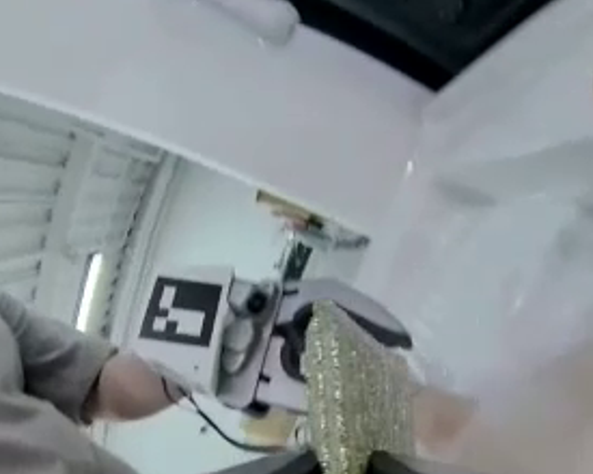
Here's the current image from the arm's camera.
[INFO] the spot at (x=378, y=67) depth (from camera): 50.9 cm
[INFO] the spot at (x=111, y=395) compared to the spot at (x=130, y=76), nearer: the spot at (x=111, y=395)
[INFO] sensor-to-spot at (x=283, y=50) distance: 49.6 cm
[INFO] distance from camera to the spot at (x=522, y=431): 18.1 cm
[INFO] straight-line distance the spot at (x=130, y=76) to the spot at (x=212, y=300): 43.4 cm
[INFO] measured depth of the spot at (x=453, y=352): 27.4 cm
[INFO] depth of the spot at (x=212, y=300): 23.6 cm
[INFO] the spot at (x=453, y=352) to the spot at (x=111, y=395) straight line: 41.9 cm
